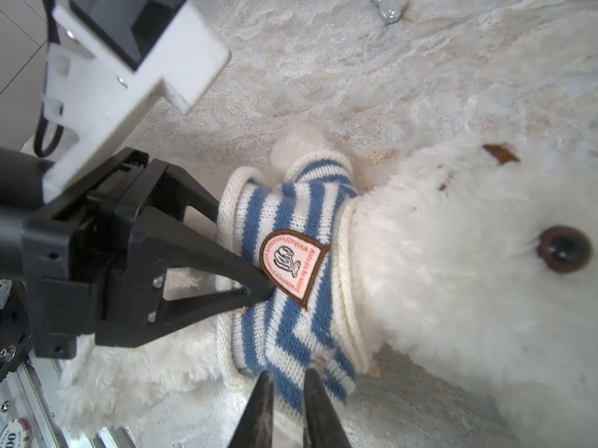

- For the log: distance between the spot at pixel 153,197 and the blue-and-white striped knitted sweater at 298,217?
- 0.075 m
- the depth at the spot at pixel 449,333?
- 0.106 m
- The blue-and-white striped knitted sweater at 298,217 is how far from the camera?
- 0.135 m
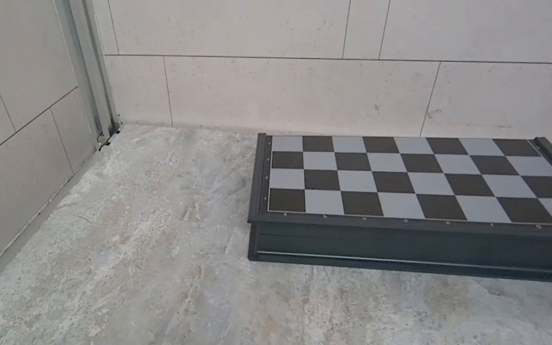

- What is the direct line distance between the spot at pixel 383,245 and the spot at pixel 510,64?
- 0.257 m
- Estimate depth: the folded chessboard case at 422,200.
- 0.305 m
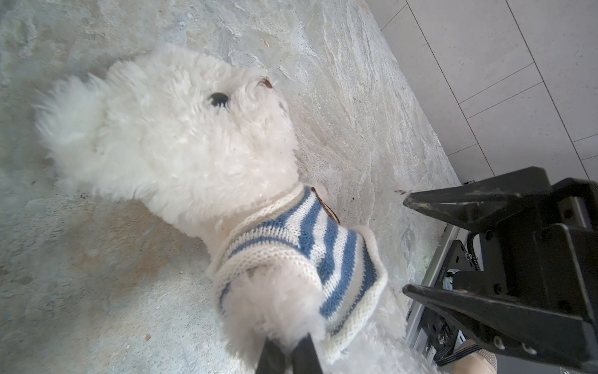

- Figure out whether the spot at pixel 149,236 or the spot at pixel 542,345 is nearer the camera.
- the spot at pixel 542,345
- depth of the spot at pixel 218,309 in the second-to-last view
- 0.259 m
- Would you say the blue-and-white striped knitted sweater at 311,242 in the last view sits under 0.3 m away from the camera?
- yes
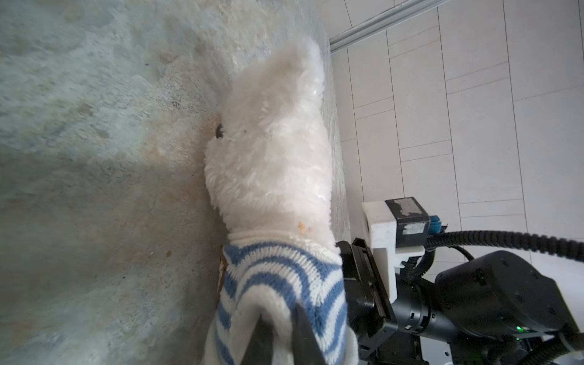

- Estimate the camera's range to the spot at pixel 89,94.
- 0.116 m
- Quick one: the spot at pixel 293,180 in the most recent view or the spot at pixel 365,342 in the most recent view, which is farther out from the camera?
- the spot at pixel 365,342 in the most recent view
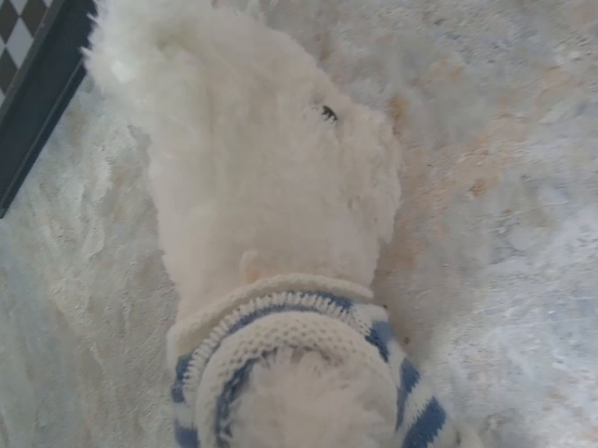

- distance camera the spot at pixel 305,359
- 0.090 m
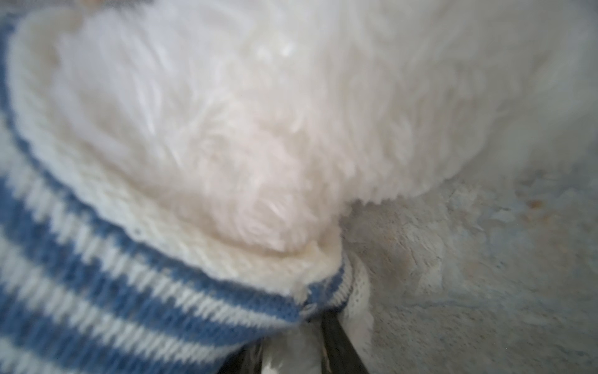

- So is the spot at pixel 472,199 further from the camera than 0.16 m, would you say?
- no
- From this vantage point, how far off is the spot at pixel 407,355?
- 0.102 m
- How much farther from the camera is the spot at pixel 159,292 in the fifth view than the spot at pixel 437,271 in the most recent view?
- 0.198 m
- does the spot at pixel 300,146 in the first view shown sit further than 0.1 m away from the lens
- yes
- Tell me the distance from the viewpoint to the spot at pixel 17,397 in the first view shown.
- 0.235 m
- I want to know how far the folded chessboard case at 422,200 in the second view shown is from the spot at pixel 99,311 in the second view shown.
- 0.251 m
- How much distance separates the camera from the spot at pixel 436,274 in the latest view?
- 0.103 m
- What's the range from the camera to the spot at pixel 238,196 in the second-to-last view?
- 0.133 m
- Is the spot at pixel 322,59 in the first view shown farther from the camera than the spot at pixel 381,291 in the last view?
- yes
